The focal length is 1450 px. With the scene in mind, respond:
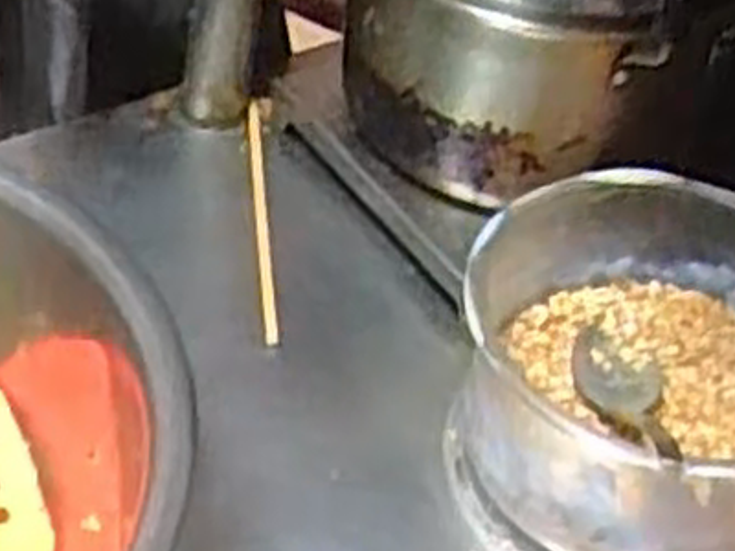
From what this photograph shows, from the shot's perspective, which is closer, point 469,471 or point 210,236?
point 469,471

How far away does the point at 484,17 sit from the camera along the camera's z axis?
0.669 meters

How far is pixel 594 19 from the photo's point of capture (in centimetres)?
67.0

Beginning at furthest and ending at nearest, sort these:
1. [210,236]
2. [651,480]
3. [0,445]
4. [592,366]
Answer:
[210,236], [592,366], [0,445], [651,480]

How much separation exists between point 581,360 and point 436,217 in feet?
0.387

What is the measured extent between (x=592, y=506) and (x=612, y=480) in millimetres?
20

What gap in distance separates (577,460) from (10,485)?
0.231 meters

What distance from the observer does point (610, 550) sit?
0.599m

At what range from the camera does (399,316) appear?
73.4cm

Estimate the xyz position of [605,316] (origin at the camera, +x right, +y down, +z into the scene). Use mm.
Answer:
(115, 20, 702)

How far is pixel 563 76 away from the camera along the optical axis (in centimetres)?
67.7

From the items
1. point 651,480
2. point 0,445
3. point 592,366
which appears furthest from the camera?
point 592,366

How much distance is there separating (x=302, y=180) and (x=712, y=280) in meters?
0.234

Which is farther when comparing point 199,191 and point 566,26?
point 199,191

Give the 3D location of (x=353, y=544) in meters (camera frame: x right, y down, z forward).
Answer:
(-0.006, 0.113, 0.622)

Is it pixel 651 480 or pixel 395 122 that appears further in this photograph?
pixel 395 122

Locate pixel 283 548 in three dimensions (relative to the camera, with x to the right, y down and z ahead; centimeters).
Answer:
(-3.5, 11.4, 61.6)

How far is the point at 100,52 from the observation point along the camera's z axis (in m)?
0.840

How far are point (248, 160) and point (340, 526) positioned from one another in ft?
0.859

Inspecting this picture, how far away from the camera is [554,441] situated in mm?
582

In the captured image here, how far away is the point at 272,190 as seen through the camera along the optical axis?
2.607ft

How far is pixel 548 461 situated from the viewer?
590 mm

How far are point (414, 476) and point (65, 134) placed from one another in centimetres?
30.5
